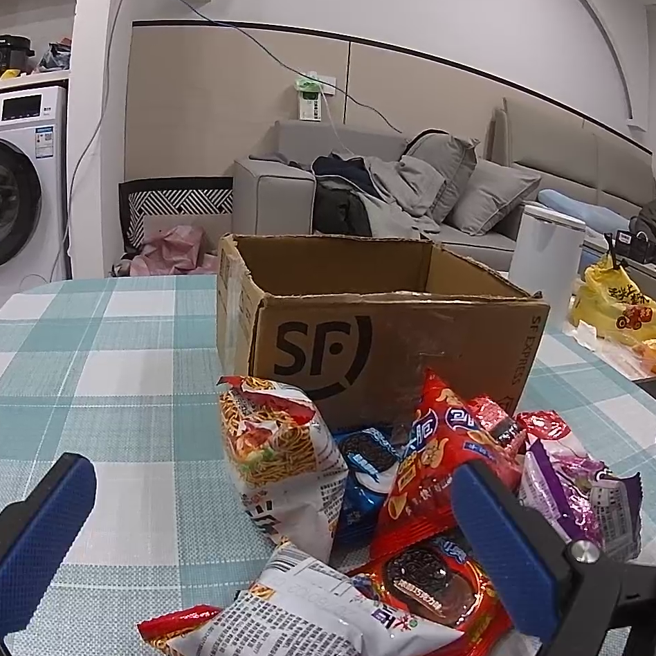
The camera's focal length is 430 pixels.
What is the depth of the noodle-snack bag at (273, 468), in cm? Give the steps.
True size ≈ 5.7 cm
Opposite edges: (235, 484), (336, 444)
Size in the image = sqrt((336 - 235)^2 + (484 - 444)^2) = 109 px
Depth = focal length * true size / size in the image = 430 * 5.7 / 109 = 22.5 cm
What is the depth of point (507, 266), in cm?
182.7
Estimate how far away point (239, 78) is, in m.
2.362
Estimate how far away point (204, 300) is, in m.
0.596
